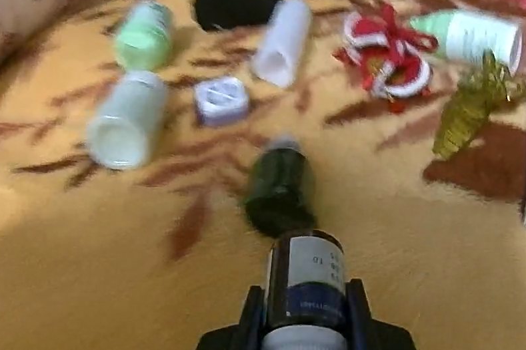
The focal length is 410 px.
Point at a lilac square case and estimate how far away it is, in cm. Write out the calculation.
Pixel: (223, 99)
Edges: (195, 106), (249, 95)
Size in pixels = √((249 - 195)² + (106 - 95)²) = 55 px
True size ≈ 3.7 cm
Distance = focal length × true size / size in pixels = 410 × 3.7 / 55 = 27.6 cm
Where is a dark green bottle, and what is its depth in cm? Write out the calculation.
Pixel: (279, 189)
Edges: (243, 196), (311, 183)
Size in pixels = √((311 - 243)² + (196 - 183)²) = 69 px
True size ≈ 3.4 cm
Distance = focal length × true size / size in pixels = 410 × 3.4 / 69 = 20.2 cm
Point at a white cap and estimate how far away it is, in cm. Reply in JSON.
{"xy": [306, 335], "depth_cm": 9.8}
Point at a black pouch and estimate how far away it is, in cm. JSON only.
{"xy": [230, 5], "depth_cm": 36.3}
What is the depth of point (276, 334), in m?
0.100
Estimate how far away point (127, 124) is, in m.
0.224
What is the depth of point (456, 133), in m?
0.258
